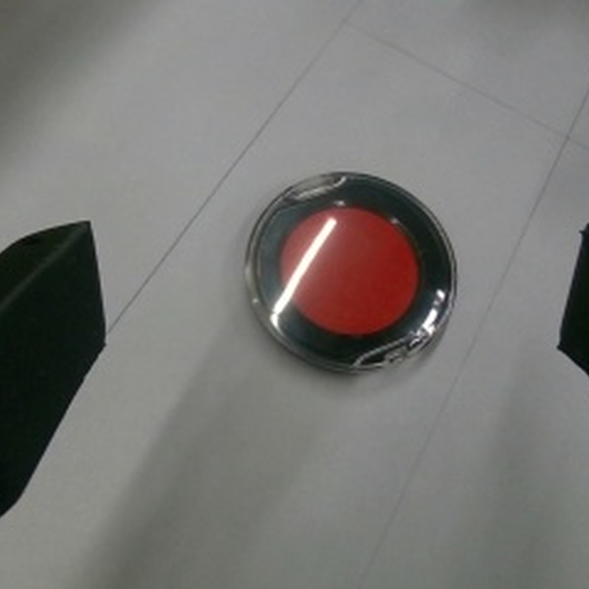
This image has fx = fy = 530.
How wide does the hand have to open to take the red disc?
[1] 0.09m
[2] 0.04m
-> [2]
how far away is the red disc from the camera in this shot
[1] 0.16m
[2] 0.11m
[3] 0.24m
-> [1]
